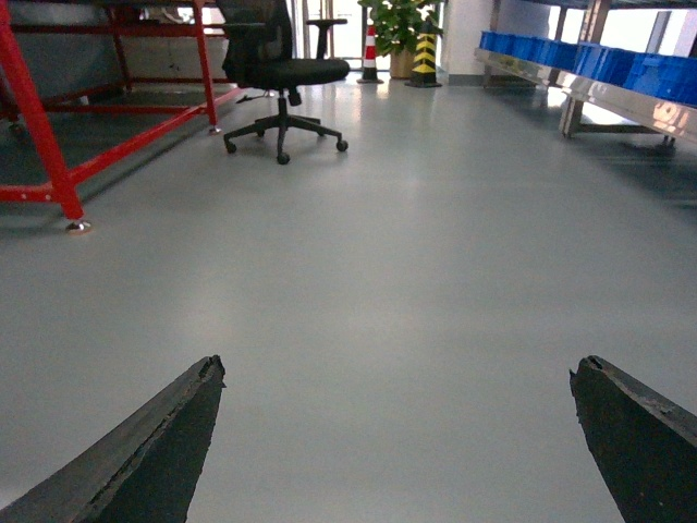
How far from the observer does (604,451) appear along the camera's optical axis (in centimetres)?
8.9

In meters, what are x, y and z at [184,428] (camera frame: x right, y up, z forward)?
(-0.033, -0.031, 0.083)

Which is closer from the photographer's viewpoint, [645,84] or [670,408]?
[670,408]

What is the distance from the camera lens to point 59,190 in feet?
4.616

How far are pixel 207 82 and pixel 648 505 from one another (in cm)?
287.1

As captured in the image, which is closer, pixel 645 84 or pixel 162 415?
pixel 162 415

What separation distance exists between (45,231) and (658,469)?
1.806 meters

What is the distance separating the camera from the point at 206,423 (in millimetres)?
92

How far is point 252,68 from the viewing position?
2.008m

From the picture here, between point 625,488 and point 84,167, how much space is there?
6.277ft

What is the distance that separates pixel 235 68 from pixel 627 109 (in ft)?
5.714

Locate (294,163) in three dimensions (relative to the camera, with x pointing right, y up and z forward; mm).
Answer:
(-308, 528, 2159)

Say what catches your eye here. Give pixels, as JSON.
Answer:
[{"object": "plant", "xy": [398, 22]}]

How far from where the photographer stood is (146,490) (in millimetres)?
73

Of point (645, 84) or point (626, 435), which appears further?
point (645, 84)

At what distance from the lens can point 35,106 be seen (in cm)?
127.5

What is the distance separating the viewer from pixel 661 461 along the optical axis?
7.4 centimetres

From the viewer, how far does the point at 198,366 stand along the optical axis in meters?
0.094
